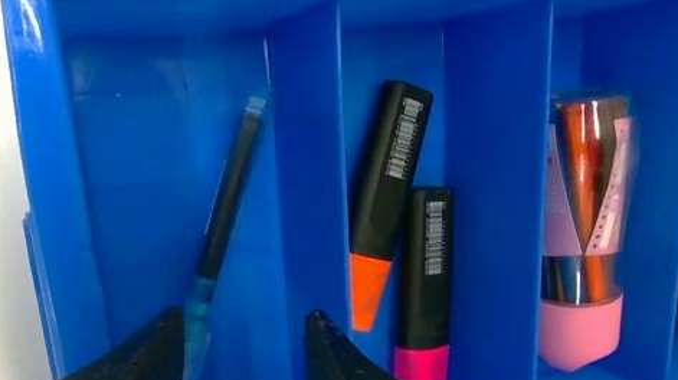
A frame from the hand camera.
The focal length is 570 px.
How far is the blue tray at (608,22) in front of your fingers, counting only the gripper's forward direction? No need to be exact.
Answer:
16 centimeters
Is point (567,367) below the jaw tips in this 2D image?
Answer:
Yes
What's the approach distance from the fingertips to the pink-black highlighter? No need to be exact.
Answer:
5 centimeters
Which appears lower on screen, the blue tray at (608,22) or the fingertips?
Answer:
The fingertips
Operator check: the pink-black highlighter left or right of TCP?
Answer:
Right
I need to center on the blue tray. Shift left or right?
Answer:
Right
